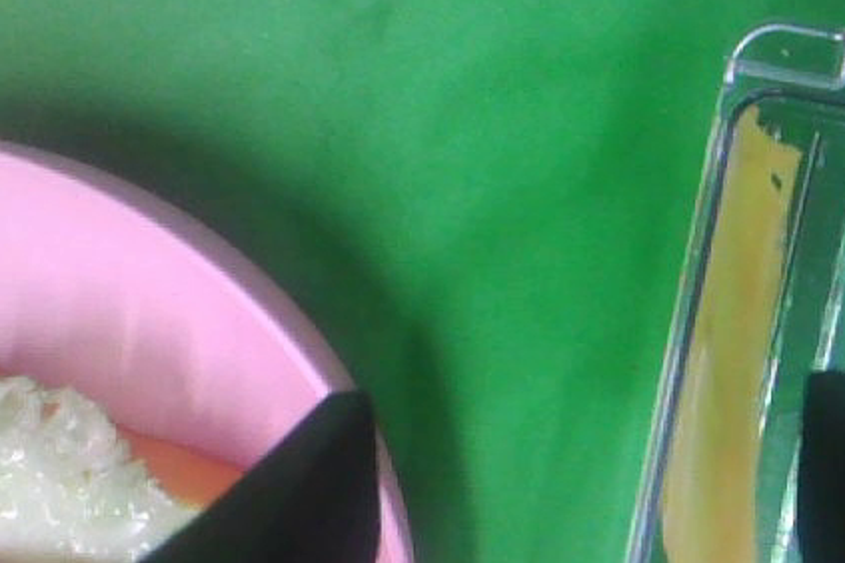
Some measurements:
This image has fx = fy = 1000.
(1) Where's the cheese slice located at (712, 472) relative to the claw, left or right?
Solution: Right.
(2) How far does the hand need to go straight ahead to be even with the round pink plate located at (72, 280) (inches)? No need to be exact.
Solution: 4 in.
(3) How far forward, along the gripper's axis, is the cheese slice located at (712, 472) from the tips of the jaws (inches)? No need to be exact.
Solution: 1 in.
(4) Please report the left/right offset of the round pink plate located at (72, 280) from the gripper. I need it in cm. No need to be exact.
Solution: Left: 11 cm.
